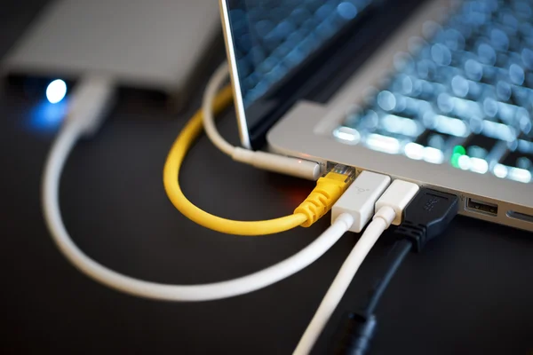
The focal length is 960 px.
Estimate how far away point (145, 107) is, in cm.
43.2
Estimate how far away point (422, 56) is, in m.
0.428
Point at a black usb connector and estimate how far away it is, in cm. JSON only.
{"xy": [427, 216], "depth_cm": 33.5}
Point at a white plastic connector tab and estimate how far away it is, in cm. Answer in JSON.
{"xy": [278, 163], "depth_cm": 36.6}
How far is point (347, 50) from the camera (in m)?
0.448
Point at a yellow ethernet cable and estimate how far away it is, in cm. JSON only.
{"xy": [248, 227], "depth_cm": 32.9}
